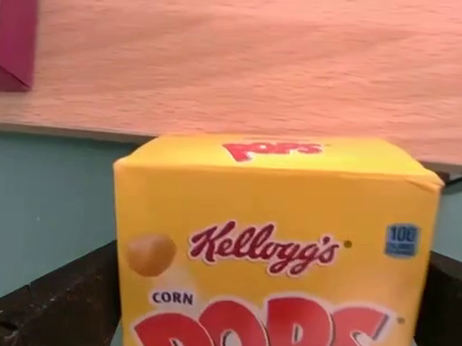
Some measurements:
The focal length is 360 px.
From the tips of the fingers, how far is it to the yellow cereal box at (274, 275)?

around 2.5 cm

